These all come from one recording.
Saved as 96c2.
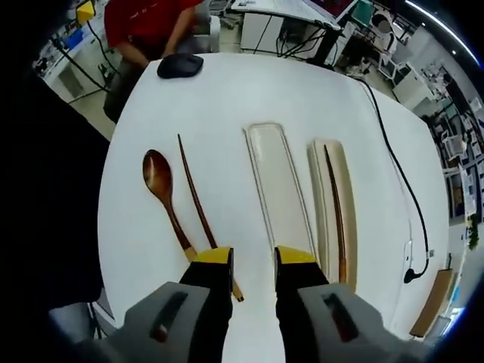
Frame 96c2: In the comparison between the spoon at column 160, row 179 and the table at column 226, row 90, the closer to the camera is the spoon.
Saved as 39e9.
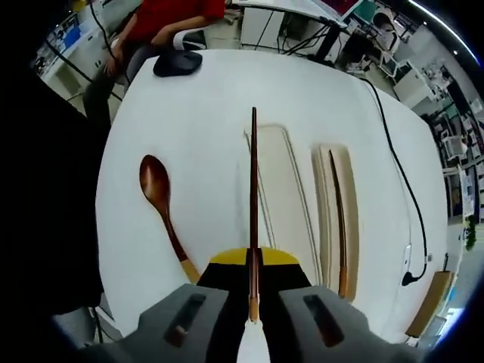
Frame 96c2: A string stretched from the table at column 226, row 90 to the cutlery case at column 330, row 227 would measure 27 centimeters.
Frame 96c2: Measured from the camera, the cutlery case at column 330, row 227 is 19 centimeters away.
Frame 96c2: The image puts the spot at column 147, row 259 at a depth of 15 centimeters.
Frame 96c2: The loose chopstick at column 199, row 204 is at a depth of 18 centimeters.
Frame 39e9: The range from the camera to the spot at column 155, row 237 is 16 centimeters.
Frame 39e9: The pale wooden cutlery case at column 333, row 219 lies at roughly 19 centimeters from the camera.
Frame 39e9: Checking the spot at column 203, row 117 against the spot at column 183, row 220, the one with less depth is the spot at column 183, row 220.
